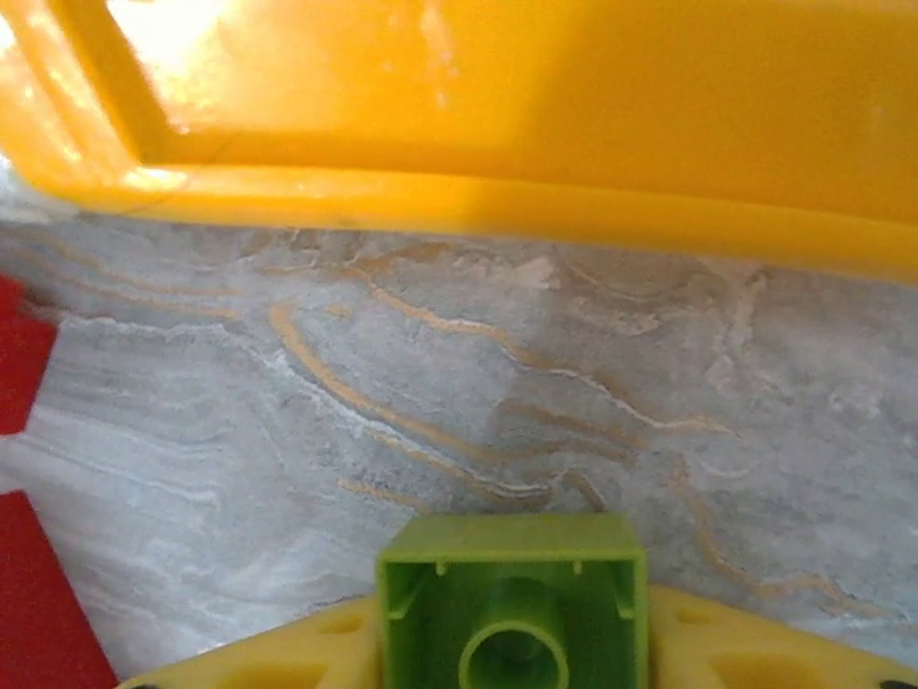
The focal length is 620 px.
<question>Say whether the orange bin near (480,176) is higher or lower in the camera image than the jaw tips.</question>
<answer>The orange bin near (480,176) is higher in the camera image.</answer>
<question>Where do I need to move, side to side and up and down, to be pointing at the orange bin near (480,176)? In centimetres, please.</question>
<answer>Shift it 0.4 cm left and 6.4 cm up.</answer>
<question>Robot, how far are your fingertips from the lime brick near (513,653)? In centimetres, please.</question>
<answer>About 0.7 cm straight-line.</answer>
